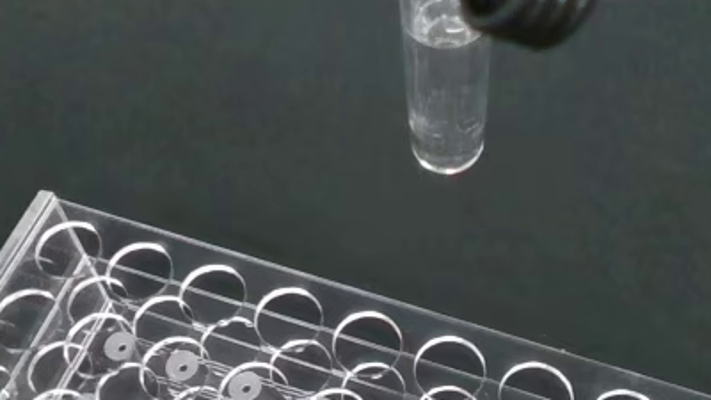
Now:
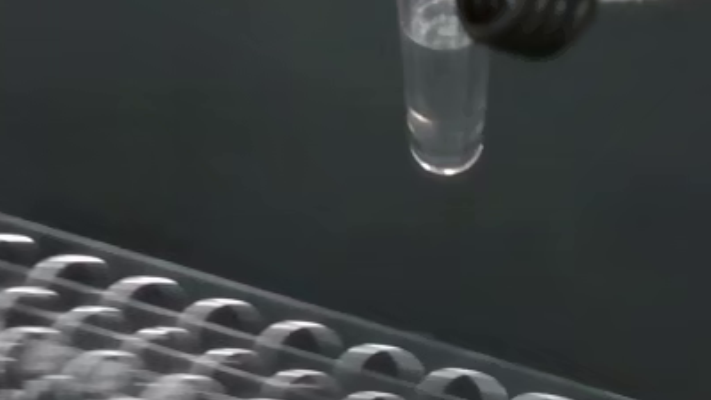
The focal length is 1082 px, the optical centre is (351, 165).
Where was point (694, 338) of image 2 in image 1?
out of view
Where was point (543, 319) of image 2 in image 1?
[696, 336]
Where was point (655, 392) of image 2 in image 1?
out of view
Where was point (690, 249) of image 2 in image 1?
out of view
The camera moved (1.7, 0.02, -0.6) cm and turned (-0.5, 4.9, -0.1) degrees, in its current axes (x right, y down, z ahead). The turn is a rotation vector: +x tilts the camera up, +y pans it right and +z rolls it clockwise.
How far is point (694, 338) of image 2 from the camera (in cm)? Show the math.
Match in image 1: out of view, so can't triangulate
Estimated depth ≈ 38.5 cm
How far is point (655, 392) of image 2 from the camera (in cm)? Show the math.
Match in image 1: out of view, so can't triangulate
Estimated depth ≈ 37.3 cm
